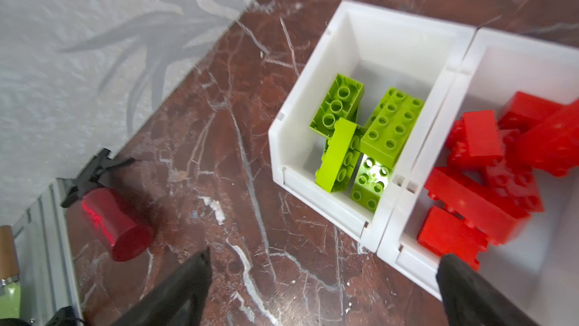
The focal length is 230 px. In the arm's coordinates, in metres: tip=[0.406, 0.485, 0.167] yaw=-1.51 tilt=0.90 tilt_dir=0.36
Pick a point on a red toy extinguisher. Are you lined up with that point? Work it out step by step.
Red toy extinguisher: at (113, 226)
Spot straight below the gripper: (365, 245)
Gap right in the picture ~ -0.313 m
Gap up in the picture ~ 0.015 m
Picture right, in the arm's axes = (cos(yaw), sin(yaw)) = (cos(-1.51), sin(-1.51)) = (0.061, -0.998)
Picture up, in the arm's axes = (-sin(yaw), cos(yaw)) = (0.998, 0.061)
Move = gap right * picture right + gap up * picture up = -0.313 * (0.061, -0.998) + 0.015 * (0.998, 0.061) = (-0.004, 0.313) m
Goal = tip + move = (0.406, 0.485) + (-0.004, 0.313) = (0.402, 0.798) m
Distance to move = sqrt((-0.004)**2 + 0.313**2) = 0.313 m
Lined up (within 0.02 m)? 0.313 >= 0.02, so no
